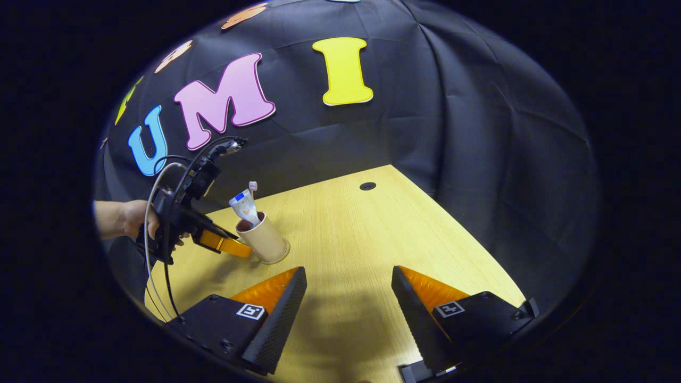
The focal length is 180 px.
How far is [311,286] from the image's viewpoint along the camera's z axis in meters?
0.262

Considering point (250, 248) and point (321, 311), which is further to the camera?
point (250, 248)

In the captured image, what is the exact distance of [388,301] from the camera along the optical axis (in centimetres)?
20.5

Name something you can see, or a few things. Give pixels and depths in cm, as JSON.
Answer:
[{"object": "cup", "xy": [264, 242], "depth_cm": 31.2}, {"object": "round coaster", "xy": [281, 257], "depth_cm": 33.8}]

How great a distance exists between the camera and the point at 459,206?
0.520m

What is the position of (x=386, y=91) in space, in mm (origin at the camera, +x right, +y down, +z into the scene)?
(143, -379, 435)

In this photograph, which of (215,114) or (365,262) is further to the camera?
(215,114)

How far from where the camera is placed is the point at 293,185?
630mm

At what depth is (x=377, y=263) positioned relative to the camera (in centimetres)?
27.9

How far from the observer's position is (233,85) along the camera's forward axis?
33.5cm

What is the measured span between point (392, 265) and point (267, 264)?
26.5 cm

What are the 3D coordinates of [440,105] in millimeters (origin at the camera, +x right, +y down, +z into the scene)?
(335, -350, 430)

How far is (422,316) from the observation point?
6.6 centimetres

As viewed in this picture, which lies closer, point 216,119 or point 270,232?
point 270,232

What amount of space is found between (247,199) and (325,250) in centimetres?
19.5

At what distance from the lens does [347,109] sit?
471mm

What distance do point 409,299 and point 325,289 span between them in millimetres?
208

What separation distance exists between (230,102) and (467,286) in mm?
760
